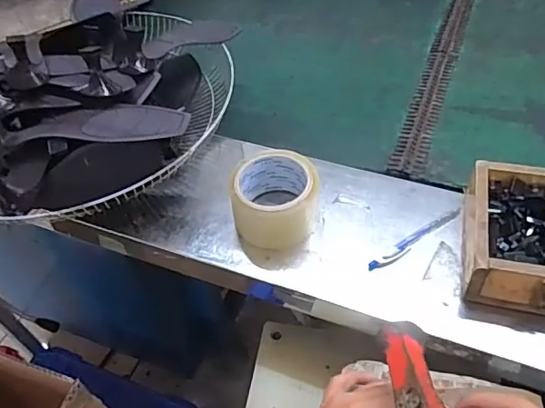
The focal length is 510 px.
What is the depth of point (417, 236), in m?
0.570
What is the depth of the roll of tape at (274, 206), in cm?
58.6
